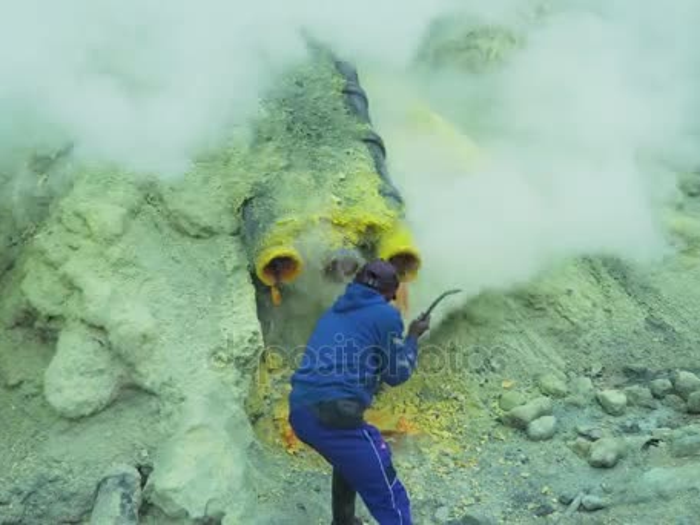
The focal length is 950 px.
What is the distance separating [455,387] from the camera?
15.8 ft

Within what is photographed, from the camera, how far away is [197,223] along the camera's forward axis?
4.41 m

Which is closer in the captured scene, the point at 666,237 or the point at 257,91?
the point at 257,91

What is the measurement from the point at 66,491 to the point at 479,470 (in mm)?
1793

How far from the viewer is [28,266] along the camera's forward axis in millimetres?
4224

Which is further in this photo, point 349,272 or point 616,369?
point 616,369

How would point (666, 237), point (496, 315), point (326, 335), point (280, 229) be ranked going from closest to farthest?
point (326, 335)
point (280, 229)
point (496, 315)
point (666, 237)

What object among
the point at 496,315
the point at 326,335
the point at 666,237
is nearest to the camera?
the point at 326,335

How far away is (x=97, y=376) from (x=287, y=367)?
0.92m

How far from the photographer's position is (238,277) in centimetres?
432

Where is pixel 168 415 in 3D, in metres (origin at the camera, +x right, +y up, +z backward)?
(-0.74, -0.62, -3.88)

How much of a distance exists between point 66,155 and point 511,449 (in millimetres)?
2496

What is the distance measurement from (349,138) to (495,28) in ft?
9.34

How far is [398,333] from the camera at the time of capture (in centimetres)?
357

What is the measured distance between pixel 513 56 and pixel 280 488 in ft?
14.1

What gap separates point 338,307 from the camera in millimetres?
3633

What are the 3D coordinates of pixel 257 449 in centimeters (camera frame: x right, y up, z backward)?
(-39, -79, -403)

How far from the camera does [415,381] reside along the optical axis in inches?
188

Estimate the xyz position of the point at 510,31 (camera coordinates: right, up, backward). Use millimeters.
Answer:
(1224, 1762, -7270)

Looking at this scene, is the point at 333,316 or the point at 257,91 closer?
the point at 333,316

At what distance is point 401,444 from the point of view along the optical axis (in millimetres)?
4428

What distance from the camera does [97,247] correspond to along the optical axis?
4.16m

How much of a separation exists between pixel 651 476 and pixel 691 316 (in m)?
1.86
